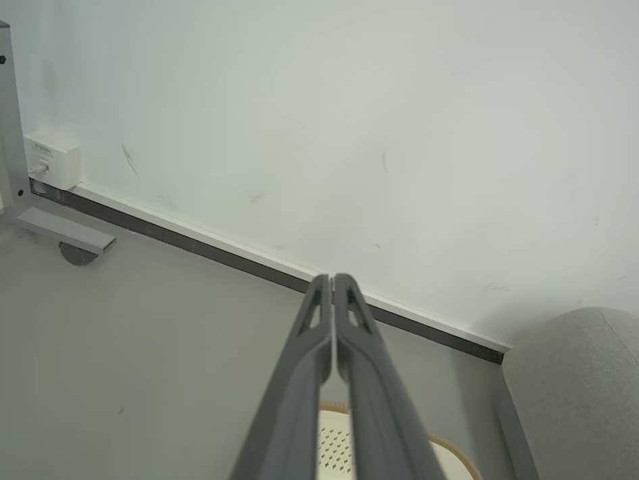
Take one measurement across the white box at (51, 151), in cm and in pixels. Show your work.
Physical span ≈ 10.8 cm
Opposite edges: (51, 131), (53, 186)
Span in the image = √((53 − 51)² + (186 − 131)²) = 55 px
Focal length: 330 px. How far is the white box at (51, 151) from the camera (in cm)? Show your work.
Depth = focal length × physical span ÷ span in the image = 330 × 10.8 ÷ 55 = 64.8 cm
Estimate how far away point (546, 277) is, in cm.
70.6
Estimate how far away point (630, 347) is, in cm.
49.8
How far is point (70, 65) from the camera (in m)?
0.567
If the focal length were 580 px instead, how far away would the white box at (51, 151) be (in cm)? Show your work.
Depth = focal length × physical span ÷ span in the image = 580 × 10.8 ÷ 55 = 113.9 cm
